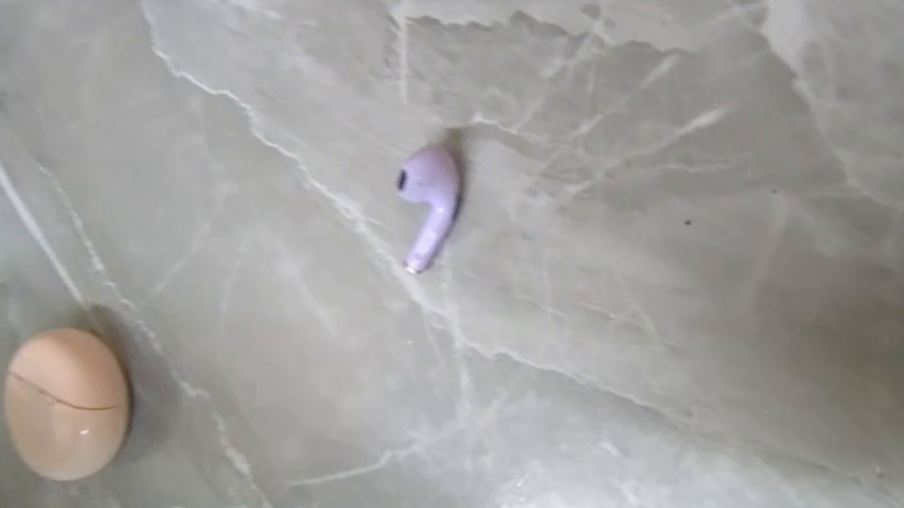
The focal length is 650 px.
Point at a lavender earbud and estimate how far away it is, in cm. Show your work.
Location: (431, 174)
Edges: (424, 147), (436, 253)
Apparent size = sqrt((436 - 424)^2 + (253 - 147)^2) = 107 px
Actual size: about 2.7 cm
Depth = focal length * actual size / apparent size = 650 * 2.7 / 107 = 16.4 cm
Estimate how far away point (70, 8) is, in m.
0.237
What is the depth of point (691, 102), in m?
0.152
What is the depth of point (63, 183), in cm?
24.4
